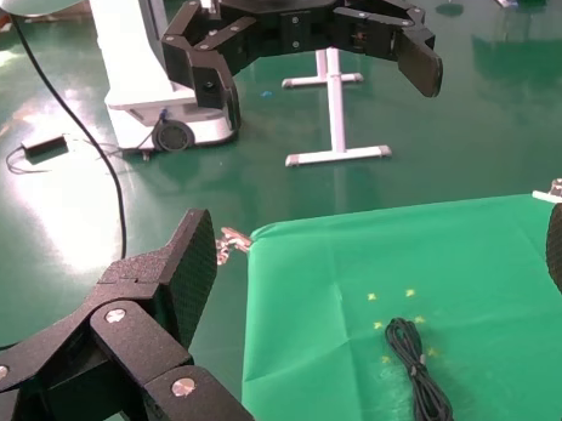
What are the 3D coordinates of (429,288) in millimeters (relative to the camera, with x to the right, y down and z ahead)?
(234, 122, 814)

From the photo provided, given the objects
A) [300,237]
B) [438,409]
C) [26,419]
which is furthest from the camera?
[300,237]

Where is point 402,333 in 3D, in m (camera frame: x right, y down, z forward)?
(0.173, 0.174, 0.741)

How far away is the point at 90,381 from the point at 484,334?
717 mm

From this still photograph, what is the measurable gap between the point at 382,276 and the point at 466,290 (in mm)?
134

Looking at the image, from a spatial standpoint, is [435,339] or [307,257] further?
[307,257]

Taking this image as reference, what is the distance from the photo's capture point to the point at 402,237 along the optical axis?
92.5cm

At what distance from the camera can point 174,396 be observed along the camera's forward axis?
0.277 feet

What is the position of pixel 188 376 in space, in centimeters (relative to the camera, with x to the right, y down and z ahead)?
(-1.4, 2.6, 8.8)

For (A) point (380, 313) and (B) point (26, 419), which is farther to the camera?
(A) point (380, 313)

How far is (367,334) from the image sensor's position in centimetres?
75.4

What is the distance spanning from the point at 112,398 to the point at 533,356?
70.6 centimetres

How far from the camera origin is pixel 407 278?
837 mm

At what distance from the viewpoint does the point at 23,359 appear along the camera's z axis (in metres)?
0.10

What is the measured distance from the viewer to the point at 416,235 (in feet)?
3.04

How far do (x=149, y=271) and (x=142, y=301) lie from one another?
0.01 m

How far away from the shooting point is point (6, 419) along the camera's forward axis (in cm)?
8.4

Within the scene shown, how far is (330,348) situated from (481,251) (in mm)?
325

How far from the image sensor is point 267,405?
2.231ft

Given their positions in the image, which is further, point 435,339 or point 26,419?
point 435,339

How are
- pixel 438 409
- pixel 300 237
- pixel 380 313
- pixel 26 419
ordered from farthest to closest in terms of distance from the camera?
pixel 300 237 → pixel 380 313 → pixel 438 409 → pixel 26 419

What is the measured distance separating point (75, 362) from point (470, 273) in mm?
809

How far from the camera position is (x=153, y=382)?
8.7cm
